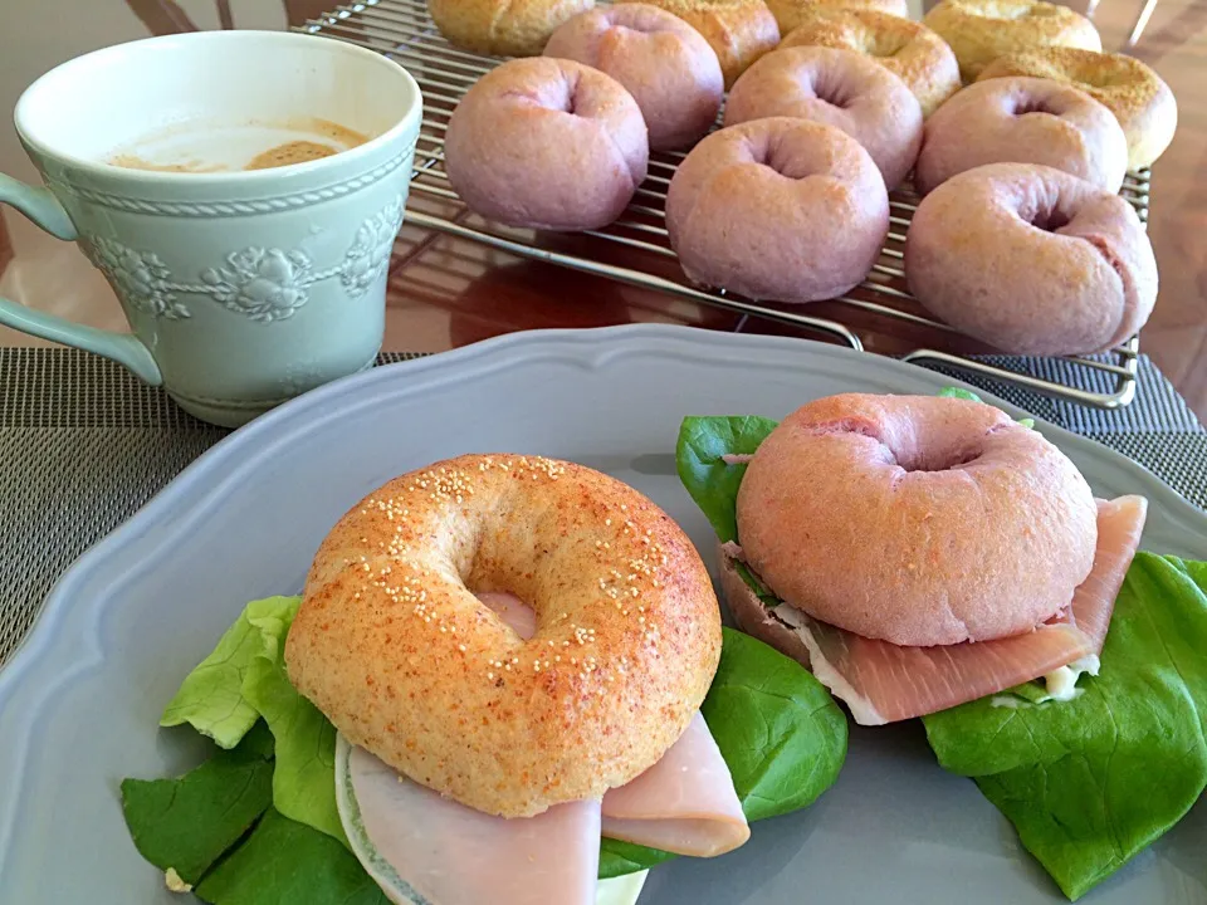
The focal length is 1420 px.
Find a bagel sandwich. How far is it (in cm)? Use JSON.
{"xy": [912, 548], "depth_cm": 32.6}
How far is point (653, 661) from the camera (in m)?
0.30
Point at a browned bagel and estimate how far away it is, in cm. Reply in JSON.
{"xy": [478, 666], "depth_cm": 29.6}
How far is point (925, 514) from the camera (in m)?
0.33
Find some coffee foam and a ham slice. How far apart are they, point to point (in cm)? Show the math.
Coffee foam: at (236, 145), depth ≈ 40.3 cm
Ham slice: at (968, 663), depth ≈ 33.1 cm
Gap across the image ≈ 23.3 cm
Depth gap = 40.3 − 33.1 = 7.2 cm
Distance = √(gap across the image² + depth gap²) = √(23.3² + 7.2²) = 24.4 cm
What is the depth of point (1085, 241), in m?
0.44
